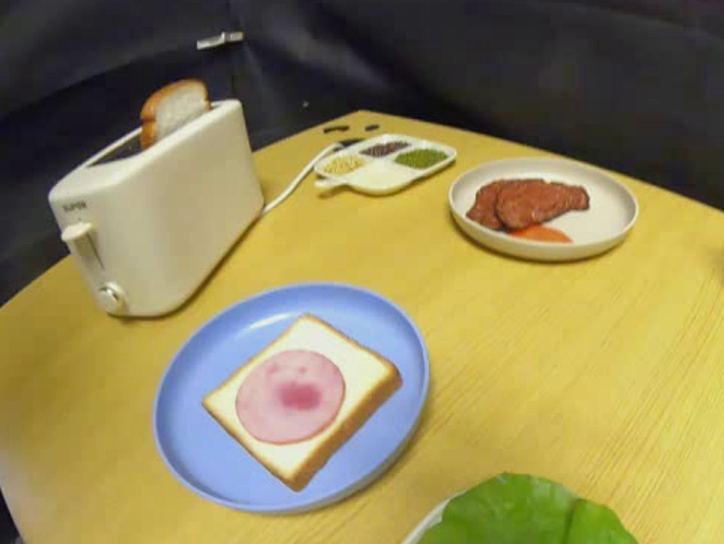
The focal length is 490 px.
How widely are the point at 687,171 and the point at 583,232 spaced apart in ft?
0.80

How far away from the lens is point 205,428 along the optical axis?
0.33m

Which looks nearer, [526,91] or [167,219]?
[167,219]

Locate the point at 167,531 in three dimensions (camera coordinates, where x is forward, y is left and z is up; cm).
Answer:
(28.9, 15.9, -18.9)

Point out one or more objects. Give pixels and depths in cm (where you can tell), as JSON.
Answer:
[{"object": "toaster", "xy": [155, 208], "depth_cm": 40.3}, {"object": "blue plate", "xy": [223, 463], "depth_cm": 30.5}, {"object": "bread slice", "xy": [173, 109]}]

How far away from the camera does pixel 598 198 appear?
1.676 ft

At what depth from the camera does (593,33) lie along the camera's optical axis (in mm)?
541

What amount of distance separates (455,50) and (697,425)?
2.361ft

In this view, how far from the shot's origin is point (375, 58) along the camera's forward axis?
34.59 inches

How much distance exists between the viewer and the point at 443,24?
2.350 ft

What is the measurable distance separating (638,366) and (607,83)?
0.47 m

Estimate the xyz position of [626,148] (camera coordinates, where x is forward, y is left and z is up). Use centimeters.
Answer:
(60.0, -34.5, 21.3)

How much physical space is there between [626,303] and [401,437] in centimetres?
24.3

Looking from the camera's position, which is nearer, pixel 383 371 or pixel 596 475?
pixel 596 475

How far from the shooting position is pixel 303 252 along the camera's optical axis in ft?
1.74

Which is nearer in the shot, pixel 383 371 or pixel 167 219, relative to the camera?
pixel 383 371

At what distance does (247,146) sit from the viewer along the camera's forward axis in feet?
1.78

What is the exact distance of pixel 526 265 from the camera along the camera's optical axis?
448 millimetres
